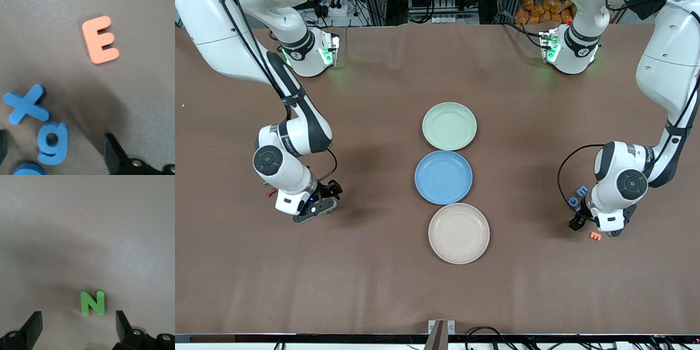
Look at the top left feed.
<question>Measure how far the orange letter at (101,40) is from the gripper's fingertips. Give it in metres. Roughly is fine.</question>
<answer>0.10 metres</answer>
